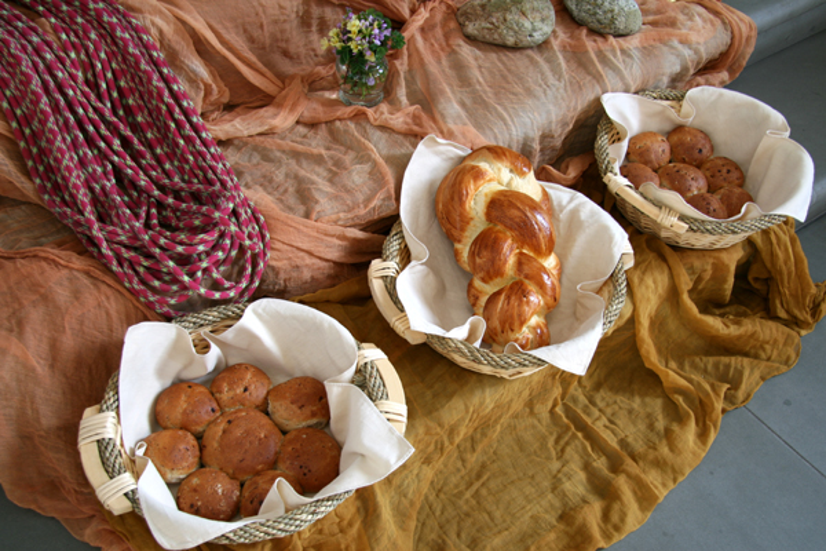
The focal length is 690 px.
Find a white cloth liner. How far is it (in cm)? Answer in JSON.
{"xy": [449, 281], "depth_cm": 111.4}
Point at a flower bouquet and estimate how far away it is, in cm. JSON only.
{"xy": [362, 55], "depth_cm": 119.0}
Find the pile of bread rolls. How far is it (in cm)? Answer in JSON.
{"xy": [242, 441], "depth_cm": 87.3}
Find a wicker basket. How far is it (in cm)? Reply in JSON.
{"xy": [123, 470], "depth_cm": 80.7}
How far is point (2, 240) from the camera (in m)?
0.98
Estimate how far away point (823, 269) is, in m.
1.46
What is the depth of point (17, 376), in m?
0.90
